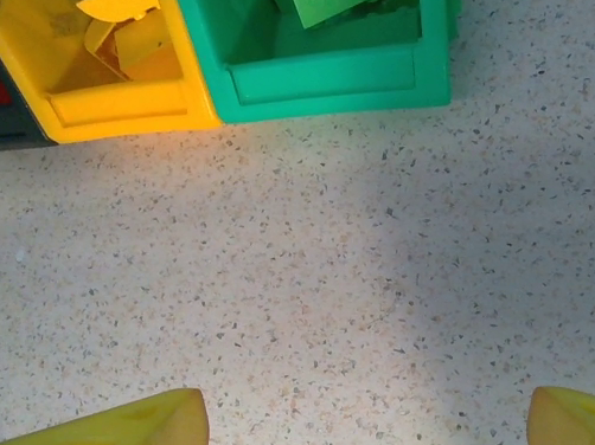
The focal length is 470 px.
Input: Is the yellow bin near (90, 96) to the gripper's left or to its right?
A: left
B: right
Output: A
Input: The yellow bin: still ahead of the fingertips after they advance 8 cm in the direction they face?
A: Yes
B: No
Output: A
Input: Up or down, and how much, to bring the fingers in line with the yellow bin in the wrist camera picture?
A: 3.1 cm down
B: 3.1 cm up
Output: B
